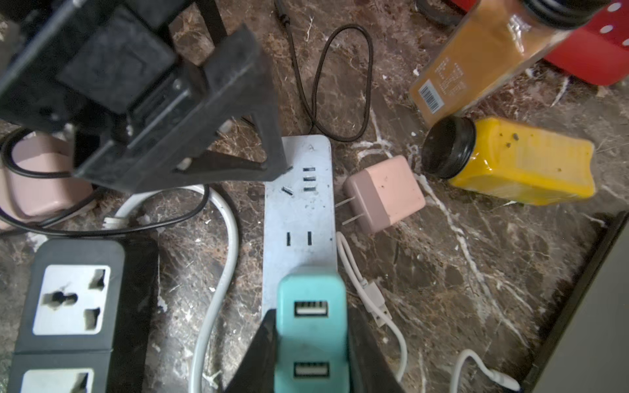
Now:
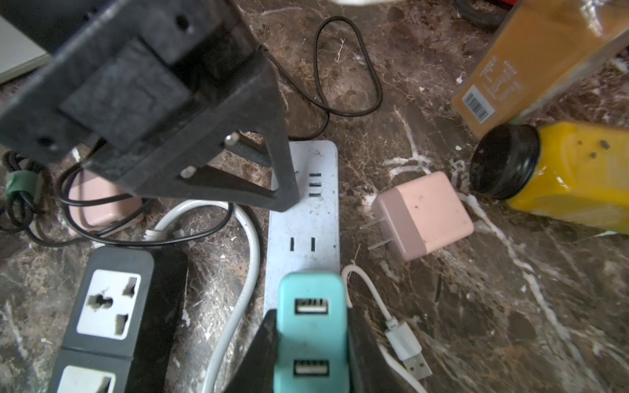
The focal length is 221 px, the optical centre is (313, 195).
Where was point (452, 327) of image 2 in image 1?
[406, 282]
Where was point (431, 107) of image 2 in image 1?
[392, 95]
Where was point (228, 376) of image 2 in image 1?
[213, 352]
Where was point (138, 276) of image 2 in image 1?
[106, 268]
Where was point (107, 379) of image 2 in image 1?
[83, 375]
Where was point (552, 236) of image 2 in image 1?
[477, 206]
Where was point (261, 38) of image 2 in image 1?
[223, 4]
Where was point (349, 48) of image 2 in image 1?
[318, 28]
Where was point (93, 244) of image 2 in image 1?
[30, 236]
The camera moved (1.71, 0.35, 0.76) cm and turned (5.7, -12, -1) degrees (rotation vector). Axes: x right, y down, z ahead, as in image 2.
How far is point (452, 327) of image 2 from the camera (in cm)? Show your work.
Match in image 1: (406, 282)
Lens distortion: small, but non-square pixels can throw off triangulation
Depth by eye ≈ 13.8 cm
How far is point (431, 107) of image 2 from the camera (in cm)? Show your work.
Match in image 1: (392, 95)
Lens distortion: small, but non-square pixels can throw off triangulation
Depth by eye ≈ 17.7 cm
